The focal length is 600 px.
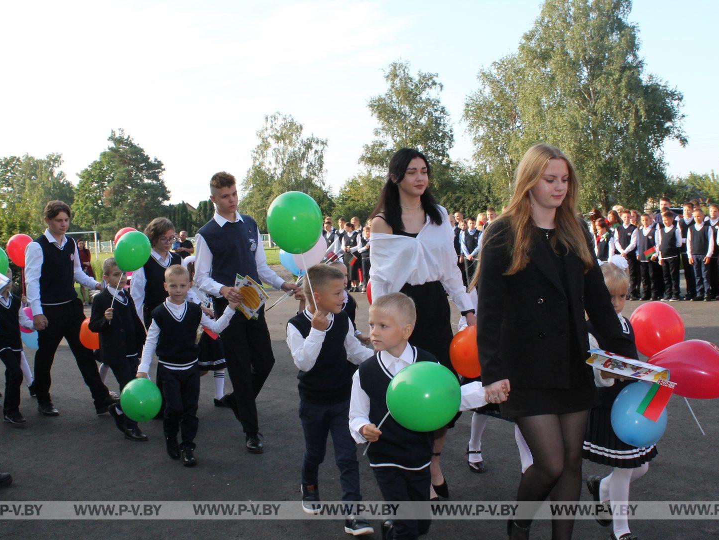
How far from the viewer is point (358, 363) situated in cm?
391

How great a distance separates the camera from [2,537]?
3.69 m

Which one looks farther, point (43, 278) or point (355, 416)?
point (43, 278)

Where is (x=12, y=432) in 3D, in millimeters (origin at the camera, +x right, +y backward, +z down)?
(-3375, -5798, 1579)

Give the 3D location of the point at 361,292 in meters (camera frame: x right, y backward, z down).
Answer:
(0.05, -18.77, 0.70)

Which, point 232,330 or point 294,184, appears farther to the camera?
point 294,184

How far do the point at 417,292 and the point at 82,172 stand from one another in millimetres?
75796

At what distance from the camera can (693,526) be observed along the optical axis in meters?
3.48

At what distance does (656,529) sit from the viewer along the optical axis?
345 centimetres

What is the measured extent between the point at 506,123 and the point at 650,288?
36.9 meters

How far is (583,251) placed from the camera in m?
2.87

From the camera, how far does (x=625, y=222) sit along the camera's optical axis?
14716 millimetres

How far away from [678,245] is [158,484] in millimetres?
12889

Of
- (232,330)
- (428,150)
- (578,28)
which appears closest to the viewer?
(232,330)

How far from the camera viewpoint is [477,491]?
4.05 metres

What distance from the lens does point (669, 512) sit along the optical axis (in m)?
3.66

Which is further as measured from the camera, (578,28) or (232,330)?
(578,28)

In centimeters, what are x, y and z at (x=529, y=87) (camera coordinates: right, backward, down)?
(1120, -3964, -1202)

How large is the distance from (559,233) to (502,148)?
4763 centimetres

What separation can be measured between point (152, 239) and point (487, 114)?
4656cm

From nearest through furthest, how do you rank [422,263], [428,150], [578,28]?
[422,263] → [578,28] → [428,150]

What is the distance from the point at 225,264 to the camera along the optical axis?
500cm

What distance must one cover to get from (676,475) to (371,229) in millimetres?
2731
